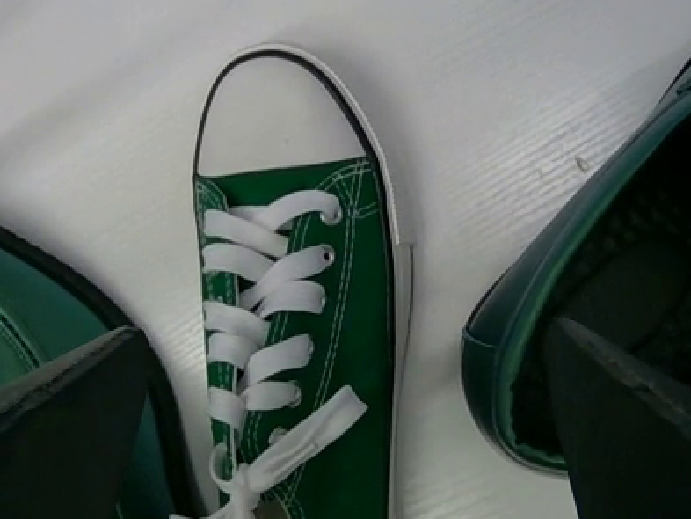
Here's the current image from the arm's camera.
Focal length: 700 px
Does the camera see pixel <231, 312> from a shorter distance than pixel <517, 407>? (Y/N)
N
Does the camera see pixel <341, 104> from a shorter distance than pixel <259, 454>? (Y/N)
N
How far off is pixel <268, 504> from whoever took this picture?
About 248 millimeters.
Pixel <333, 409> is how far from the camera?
Approximately 230 millimeters.
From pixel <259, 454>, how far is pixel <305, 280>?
It's about 64 millimeters.
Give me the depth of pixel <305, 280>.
I'd estimate 258 millimeters.
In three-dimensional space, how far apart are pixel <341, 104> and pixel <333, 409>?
About 123 millimeters.
